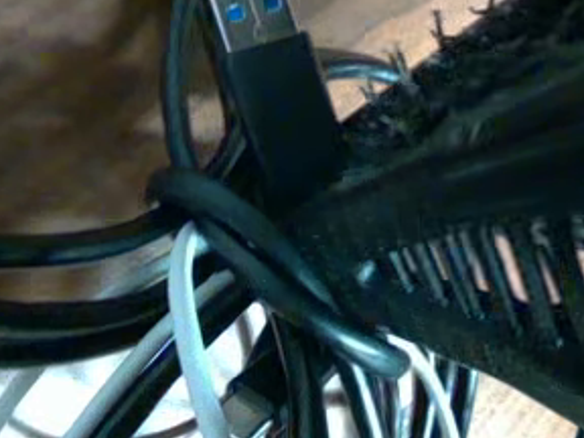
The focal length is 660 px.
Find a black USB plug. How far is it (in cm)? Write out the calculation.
Position in the image: (270, 61)
Edges: (234, 100), (321, 73)
Apparent size = √((321 - 234)² + (100 - 73)²) = 91 px
Actual size ≈ 1.5 cm
Distance from the camera = focal length × actual size / apparent size = 660 × 1.5 / 91 = 10.9 cm
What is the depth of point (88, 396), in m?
0.14
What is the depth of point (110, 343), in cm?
11.7
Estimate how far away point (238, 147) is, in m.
0.11
